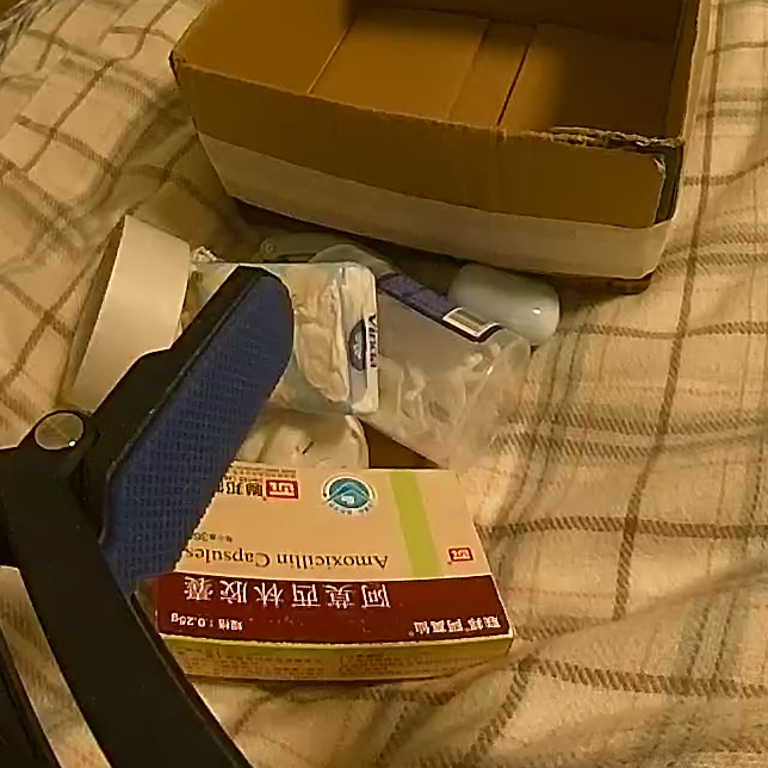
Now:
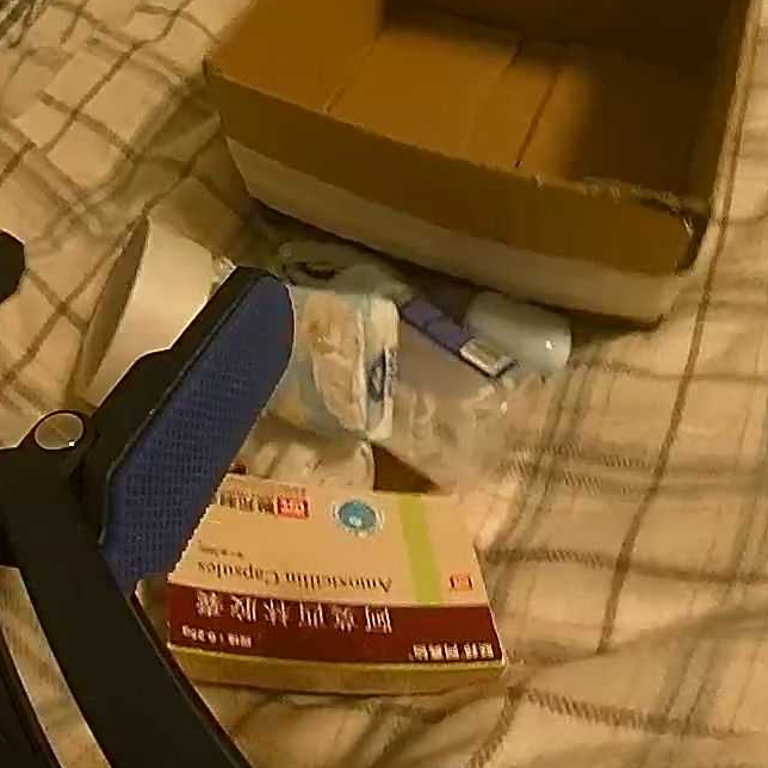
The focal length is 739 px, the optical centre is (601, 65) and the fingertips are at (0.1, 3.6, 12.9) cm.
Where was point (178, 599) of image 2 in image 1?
[166, 585]
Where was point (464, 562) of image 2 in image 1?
[463, 535]
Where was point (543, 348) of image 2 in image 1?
[531, 316]
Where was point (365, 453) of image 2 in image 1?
[356, 433]
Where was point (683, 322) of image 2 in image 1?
[672, 280]
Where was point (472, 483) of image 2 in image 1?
[469, 459]
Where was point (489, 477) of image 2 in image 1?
[486, 452]
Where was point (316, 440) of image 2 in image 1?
[304, 420]
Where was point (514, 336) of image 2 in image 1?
[501, 306]
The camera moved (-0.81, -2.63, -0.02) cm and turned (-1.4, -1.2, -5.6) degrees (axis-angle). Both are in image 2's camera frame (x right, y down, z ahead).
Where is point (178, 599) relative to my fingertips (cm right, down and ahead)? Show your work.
Same point in image 1: (166, 585)
Lens distortion: too large to triangulate
Depth by eye ≈ 14.7 cm
Right of the camera ≈ -12.5 cm
Down from the camera ≈ 15.7 cm
From the fingertips = (right, down, depth) - fingertips = (-12.5, 15.7, 14.7) - (0.1, 3.6, 12.9) = (-12.6, 12.1, 1.8) cm
Between the fingers? no
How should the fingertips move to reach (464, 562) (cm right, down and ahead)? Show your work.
Same point in image 1: (463, 535)
Lens distortion: too large to triangulate
Depth by eye ≈ 20.4 cm
Right of the camera ≈ -4.6 cm
Down from the camera ≈ 16.7 cm
From the fingertips = (right, down, depth) - fingertips = (-4.6, 16.7, 20.4) - (0.1, 3.6, 12.9) = (-4.7, 13.1, 7.5) cm
Between the fingers? no
